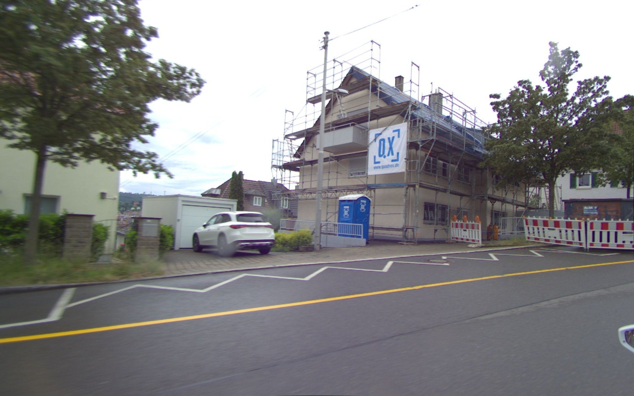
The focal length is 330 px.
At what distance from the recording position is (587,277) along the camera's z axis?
666 cm

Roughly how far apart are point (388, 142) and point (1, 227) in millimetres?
15046

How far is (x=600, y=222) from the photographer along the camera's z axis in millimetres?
11011

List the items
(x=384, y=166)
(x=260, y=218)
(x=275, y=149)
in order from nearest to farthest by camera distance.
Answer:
(x=260, y=218), (x=384, y=166), (x=275, y=149)

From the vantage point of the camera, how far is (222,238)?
11.5 metres

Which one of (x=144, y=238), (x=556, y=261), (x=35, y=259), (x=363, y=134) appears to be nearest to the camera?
(x=35, y=259)

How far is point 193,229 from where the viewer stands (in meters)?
15.6

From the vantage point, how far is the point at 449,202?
21.2 m

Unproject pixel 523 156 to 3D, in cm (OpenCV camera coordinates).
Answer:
(839, -172, 1340)

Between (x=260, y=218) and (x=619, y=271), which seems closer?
(x=619, y=271)

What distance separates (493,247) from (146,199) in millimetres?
17441

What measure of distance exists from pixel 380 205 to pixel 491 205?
388 inches

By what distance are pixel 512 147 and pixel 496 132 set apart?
12.9 ft

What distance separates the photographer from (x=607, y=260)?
8.79 metres

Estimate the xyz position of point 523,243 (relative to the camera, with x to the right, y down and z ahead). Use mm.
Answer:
(7737, 1549, 12317)

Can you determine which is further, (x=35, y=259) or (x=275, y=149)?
(x=275, y=149)

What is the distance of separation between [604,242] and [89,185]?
1883cm

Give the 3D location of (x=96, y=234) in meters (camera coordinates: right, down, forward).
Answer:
(-6.80, 1.00, 9.94)

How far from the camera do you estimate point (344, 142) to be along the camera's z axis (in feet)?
63.4

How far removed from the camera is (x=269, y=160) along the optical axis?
2531 centimetres

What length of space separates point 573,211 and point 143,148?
14044 millimetres

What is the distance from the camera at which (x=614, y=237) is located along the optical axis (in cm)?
1092
